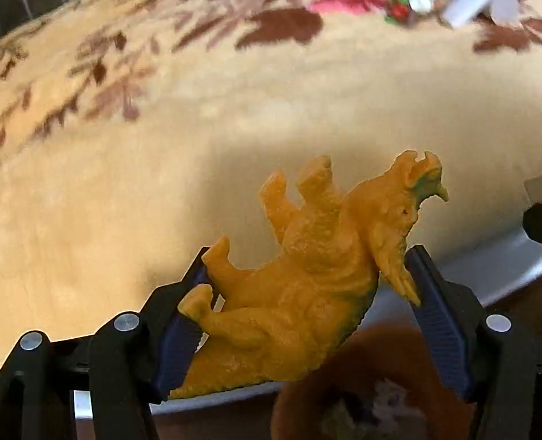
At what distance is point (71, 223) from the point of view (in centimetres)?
19.0

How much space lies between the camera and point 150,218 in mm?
182

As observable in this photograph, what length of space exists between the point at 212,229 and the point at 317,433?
0.458 metres

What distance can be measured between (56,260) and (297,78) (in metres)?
0.215

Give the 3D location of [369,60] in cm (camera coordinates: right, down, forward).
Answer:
(8.2, -13.5, 26.8)

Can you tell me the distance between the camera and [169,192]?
0.189 metres

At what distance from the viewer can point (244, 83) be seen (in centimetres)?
27.4

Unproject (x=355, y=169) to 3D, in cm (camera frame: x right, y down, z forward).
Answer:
(4.4, -2.6, 17.9)

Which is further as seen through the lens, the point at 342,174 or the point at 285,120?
the point at 285,120

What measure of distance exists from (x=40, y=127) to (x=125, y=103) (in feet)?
0.329

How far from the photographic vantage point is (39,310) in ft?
0.548

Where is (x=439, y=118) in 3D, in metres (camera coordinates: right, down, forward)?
(0.103, -0.060, 0.192)

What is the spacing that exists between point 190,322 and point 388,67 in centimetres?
24.1

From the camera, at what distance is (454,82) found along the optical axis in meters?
0.212

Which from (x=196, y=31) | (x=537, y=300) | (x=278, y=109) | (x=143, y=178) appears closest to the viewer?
(x=143, y=178)

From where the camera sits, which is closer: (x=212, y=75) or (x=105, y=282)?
(x=105, y=282)

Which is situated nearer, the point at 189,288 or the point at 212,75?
the point at 189,288

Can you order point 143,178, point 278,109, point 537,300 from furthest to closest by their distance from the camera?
point 537,300 > point 278,109 > point 143,178

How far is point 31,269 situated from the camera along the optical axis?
17.6 cm

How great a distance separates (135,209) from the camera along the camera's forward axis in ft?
0.615

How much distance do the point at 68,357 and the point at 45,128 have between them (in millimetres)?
299

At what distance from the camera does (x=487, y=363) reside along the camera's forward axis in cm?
6.5

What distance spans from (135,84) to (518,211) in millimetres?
344
